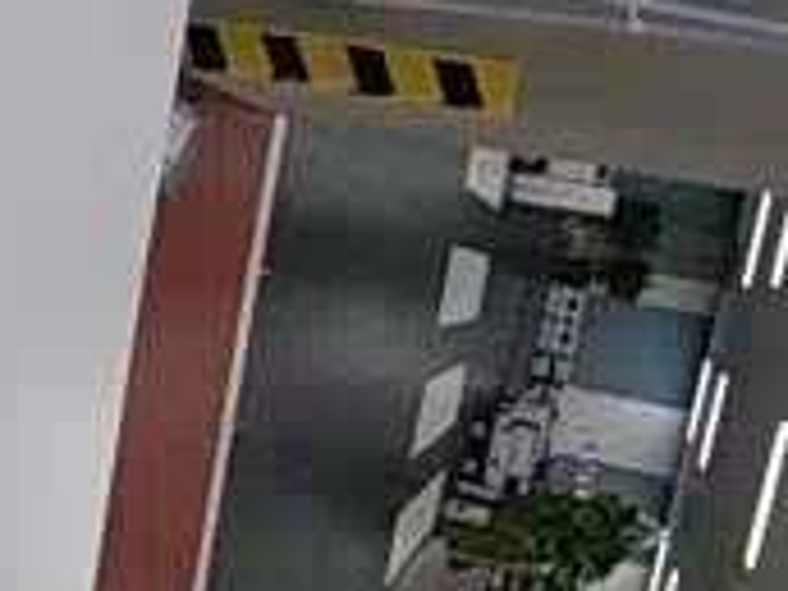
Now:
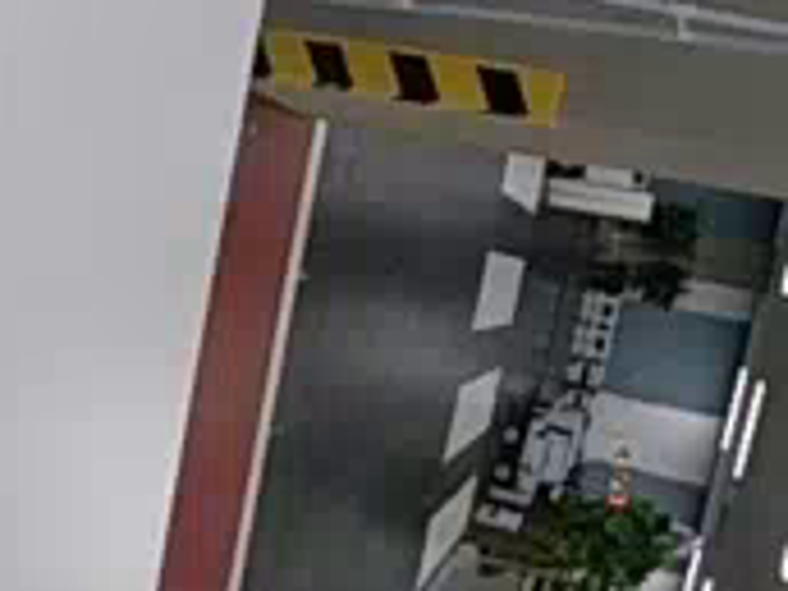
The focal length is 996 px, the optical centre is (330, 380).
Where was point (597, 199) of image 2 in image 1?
[561, 194]
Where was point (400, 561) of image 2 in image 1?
[368, 557]
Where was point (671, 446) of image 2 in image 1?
[636, 439]
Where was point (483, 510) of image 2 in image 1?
[451, 506]
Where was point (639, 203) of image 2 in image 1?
[602, 198]
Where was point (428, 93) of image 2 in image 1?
[384, 87]
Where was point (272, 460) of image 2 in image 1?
[236, 458]
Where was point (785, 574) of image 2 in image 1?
[749, 563]
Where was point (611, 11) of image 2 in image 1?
[564, 3]
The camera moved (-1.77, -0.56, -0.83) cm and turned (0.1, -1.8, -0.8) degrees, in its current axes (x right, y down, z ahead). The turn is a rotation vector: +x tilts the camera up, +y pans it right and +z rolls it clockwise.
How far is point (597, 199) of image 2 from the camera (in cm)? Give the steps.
Same point in image 1: (561, 194)
Lens distortion: small
With the camera's turn undone = (561, 194) rotated by (-0.1, 1.8, 0.8) degrees = (597, 198)
Disparity in y = 198 - 199 = -1 px, too small to triangulate
Estimated depth ~ 878.6 cm
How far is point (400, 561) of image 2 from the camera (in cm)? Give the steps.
Same point in image 1: (368, 557)
Lens distortion: small
With the camera's turn undone = (368, 557) rotated by (-0.1, 1.8, 0.8) degrees = (397, 560)
Disparity in x = 397 - 400 = -3 px, too small to triangulate
Estimated depth ~ 617.5 cm
